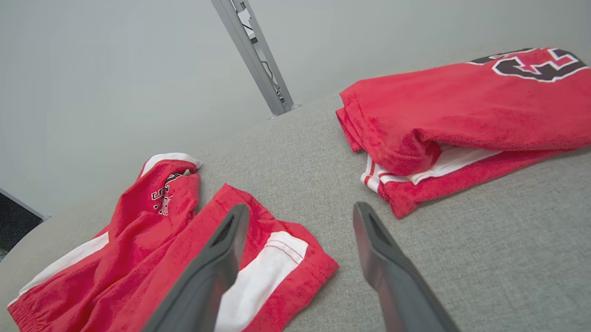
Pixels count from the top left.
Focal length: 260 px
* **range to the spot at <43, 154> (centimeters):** 74.6
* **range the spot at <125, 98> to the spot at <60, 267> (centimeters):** 53.1
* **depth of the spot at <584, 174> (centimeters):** 16.8
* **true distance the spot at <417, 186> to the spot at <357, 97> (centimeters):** 13.1
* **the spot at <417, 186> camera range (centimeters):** 20.3
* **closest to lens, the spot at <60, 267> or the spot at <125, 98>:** spot at <60, 267>
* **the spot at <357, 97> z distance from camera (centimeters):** 29.2
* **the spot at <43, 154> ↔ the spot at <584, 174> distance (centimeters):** 110.2
